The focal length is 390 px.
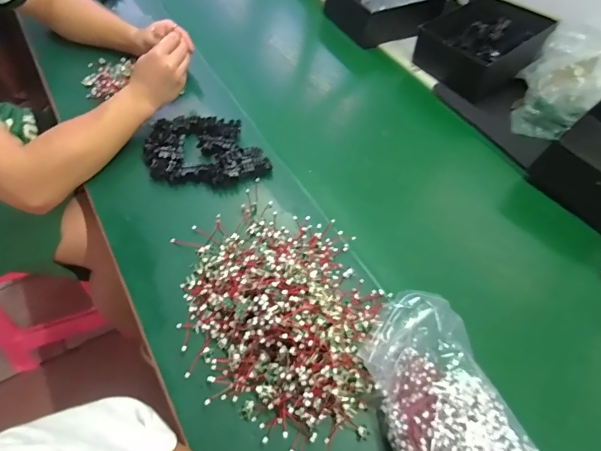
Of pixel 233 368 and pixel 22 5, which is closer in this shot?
pixel 233 368

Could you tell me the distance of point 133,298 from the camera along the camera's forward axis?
508 mm

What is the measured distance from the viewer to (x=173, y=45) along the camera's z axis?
0.629m

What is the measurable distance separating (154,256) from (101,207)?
0.128m

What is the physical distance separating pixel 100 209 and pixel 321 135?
98.5 cm

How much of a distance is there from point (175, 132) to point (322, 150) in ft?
2.802

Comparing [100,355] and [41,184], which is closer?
[41,184]

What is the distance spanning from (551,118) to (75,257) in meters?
0.910

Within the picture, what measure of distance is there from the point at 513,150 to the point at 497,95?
17.1 centimetres

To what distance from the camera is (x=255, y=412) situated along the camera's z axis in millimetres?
442

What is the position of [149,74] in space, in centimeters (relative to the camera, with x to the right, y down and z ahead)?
(-24.1, -24.1, 61.1)

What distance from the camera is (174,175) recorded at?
1.979ft

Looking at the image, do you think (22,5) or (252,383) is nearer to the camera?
(252,383)

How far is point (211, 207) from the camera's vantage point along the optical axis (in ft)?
1.962

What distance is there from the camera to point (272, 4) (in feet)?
7.482

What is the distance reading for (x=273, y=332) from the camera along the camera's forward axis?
462 millimetres

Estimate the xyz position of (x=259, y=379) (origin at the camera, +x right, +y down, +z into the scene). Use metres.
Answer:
(-0.047, 0.176, 0.454)

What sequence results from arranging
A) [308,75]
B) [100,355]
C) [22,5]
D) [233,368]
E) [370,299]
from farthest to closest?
1. [308,75]
2. [100,355]
3. [22,5]
4. [370,299]
5. [233,368]

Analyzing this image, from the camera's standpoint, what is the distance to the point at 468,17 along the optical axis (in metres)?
0.913

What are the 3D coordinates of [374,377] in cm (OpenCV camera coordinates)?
(8.1, 16.7, 44.0)

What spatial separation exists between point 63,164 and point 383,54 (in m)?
0.741

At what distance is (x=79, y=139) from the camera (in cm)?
56.1

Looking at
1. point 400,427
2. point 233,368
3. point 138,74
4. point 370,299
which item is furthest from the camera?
point 138,74
